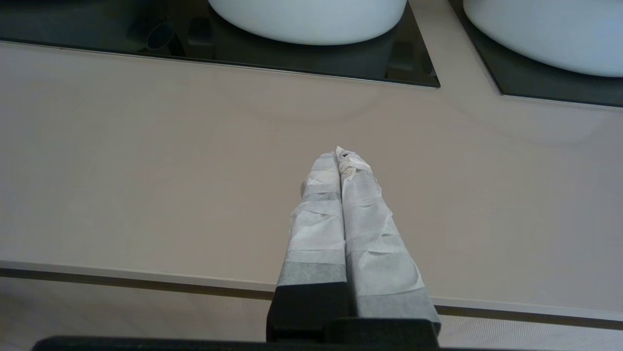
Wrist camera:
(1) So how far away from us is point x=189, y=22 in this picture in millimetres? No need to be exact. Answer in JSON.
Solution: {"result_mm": 452}
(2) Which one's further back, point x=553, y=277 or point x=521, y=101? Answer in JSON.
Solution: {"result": "point x=521, y=101"}
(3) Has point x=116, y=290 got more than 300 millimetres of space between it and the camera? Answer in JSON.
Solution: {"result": false}
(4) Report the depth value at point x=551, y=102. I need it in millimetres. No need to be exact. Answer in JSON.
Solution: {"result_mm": 394}
